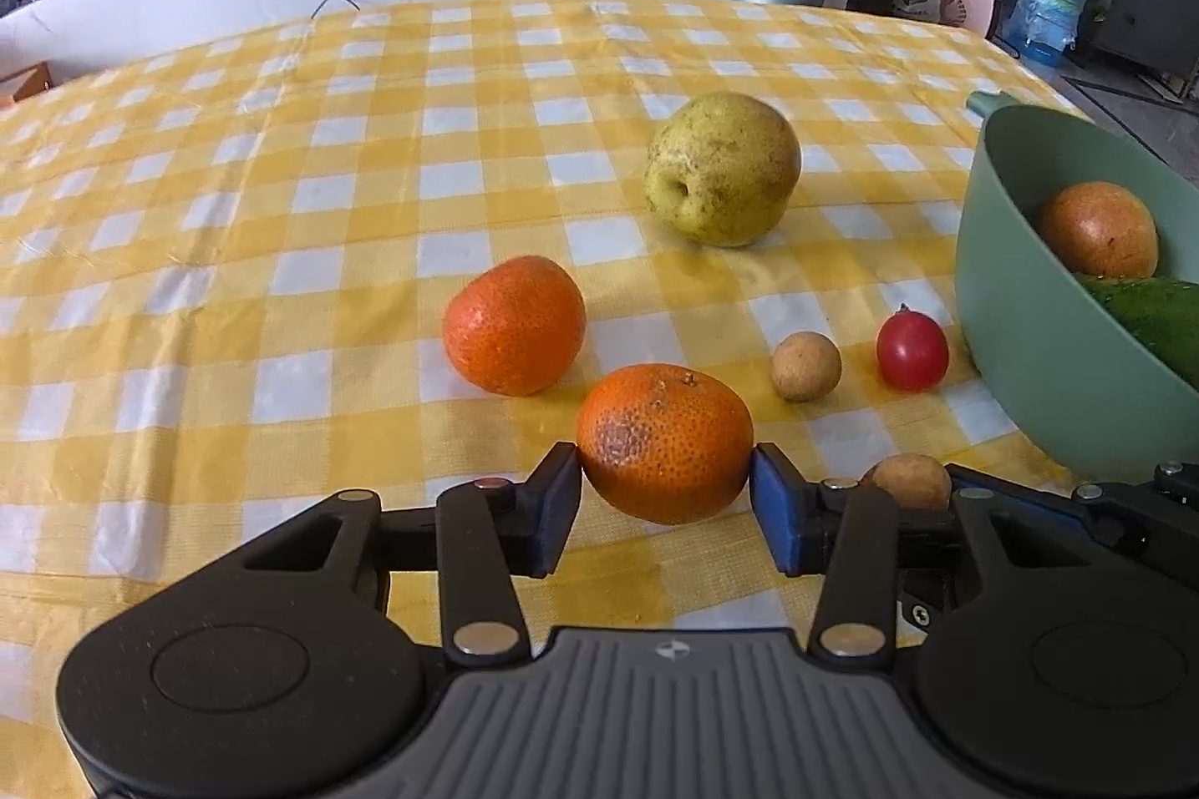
<question>Which item is bigger in physical size, the red cherry tomato at x=912, y=351 or the yellow pear?</question>
<answer>The yellow pear</answer>
<question>The bowl at x=1004, y=285 doesn't move. Which way, right or left, does the yellow pear need to travel in the image to reach it?</question>
<answer>Right</answer>
<question>Destination is the red cherry tomato at x=912, y=351. Moving the spotted mandarin there: closer to the camera or farther from the camera?</question>
<answer>Farther</answer>
<question>To bring the bowl at x=1004, y=285 to the spotted mandarin, is the motion to the right or to the left in the image?</question>
<answer>Left</answer>
<question>Toward which side of the frame must the red cherry tomato at x=912, y=351 be moved to get to the spotted mandarin? Say left or right.</question>
<answer>Left</answer>
<question>versus the yellow pear, is the spotted mandarin farther or closer in camera depth?</question>
<answer>Closer</answer>
